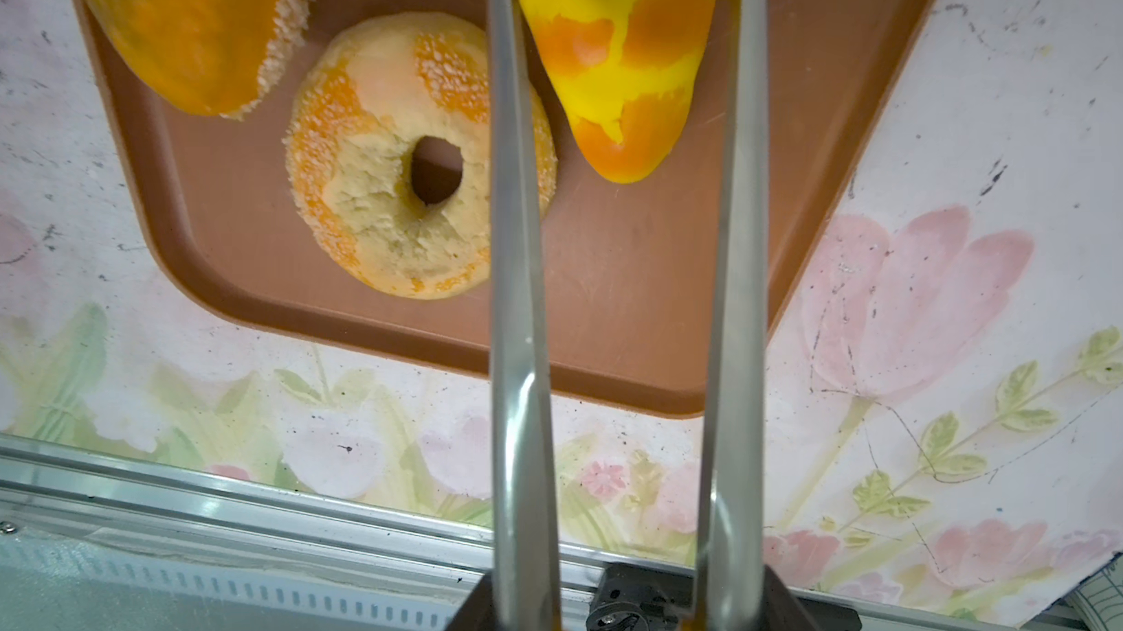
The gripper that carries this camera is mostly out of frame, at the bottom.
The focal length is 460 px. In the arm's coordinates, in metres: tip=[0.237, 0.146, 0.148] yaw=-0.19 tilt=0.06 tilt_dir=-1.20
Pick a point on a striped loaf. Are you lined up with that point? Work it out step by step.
Striped loaf: at (612, 34)
Where the gripper would land: (616, 292)
Offset right in the image ≈ -0.002 m
Offset up in the image ≈ 0.094 m
Image right, in the arm's axes = (cos(yaw), sin(yaw)) = (cos(-0.19), sin(-0.19)) = (0.982, -0.189)
Image up, in the arm's axes = (-sin(yaw), cos(yaw)) = (0.189, 0.982)
Move = offset right × image right + offset up × image up = -0.002 × (0.982, -0.189) + 0.094 × (0.189, 0.982) = (0.016, 0.093) m
New position = tip + move = (0.237, 0.146) + (0.016, 0.093) = (0.253, 0.239) m
Length of the move = √(0.016² + 0.093²) = 0.094 m
Lined up (within 0.02 m)? 0.094 ≥ 0.02, so no
